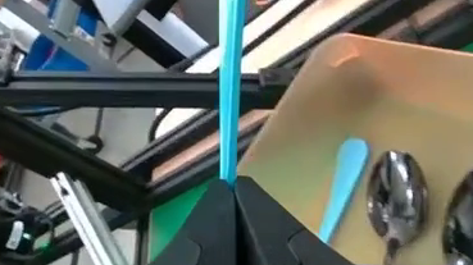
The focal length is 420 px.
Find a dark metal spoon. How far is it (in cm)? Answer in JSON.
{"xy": [396, 191], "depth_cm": 23.2}
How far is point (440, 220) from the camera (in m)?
0.22
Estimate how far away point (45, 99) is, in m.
0.30
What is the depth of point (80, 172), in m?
0.38
